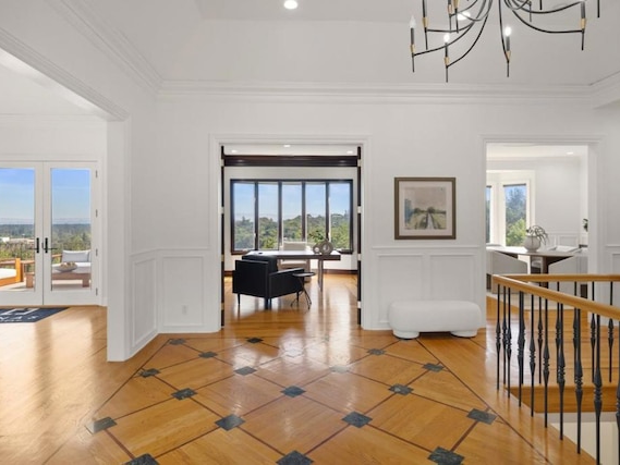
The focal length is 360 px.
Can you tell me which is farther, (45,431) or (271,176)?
(271,176)

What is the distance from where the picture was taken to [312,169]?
376 inches

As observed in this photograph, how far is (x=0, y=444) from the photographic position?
7.01 feet

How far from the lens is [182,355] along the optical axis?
3600mm

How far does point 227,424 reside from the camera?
239cm

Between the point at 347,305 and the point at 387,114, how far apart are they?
2941mm

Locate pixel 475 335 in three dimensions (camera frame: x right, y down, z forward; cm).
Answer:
(191, 120, 423)

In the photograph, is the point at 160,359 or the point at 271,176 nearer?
the point at 160,359

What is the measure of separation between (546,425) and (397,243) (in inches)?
96.2

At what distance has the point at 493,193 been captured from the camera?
30.6 ft

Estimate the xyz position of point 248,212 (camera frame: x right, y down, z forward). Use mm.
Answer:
(-1641, -528, 9688)

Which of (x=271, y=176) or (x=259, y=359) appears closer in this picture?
(x=259, y=359)

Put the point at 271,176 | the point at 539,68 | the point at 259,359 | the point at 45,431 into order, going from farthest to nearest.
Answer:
the point at 271,176, the point at 539,68, the point at 259,359, the point at 45,431

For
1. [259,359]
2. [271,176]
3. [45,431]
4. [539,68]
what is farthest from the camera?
[271,176]

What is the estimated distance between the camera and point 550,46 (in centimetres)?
402

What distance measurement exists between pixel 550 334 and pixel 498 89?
300cm

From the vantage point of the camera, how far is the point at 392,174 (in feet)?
14.7

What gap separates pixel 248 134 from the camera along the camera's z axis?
435 centimetres

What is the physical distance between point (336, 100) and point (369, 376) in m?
3.12

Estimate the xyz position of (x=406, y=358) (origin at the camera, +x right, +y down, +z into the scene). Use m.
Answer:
(0.94, 1.23, 3.55)

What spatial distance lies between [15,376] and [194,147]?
2817mm

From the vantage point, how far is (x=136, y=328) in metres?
3.71

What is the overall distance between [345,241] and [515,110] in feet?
18.8
